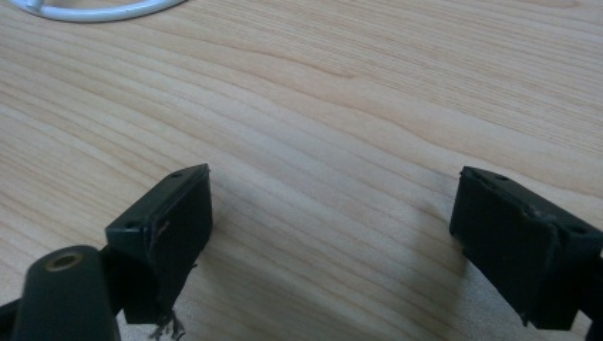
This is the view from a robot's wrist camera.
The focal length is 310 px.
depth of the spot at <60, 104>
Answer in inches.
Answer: approx. 6.6in
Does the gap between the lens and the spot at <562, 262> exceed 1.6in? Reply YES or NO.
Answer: YES
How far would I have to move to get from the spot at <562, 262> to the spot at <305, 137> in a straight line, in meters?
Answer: approx. 0.107m
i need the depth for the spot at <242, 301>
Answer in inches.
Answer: approx. 4.9in
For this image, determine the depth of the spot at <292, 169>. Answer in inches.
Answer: approx. 5.7in
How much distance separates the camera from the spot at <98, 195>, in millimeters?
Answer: approx. 145mm
